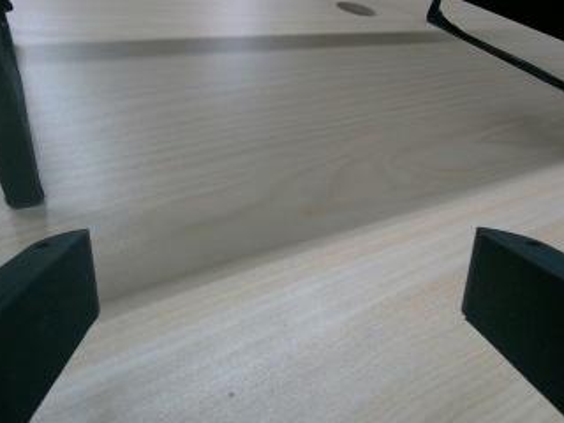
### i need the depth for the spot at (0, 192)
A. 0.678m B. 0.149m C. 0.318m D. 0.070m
B

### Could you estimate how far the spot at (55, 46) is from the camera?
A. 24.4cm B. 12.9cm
A

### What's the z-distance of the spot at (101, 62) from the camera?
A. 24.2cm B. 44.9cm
A

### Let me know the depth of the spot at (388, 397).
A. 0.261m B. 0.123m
B

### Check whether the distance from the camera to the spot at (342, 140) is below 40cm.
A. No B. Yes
B

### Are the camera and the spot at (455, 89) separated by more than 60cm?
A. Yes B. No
B

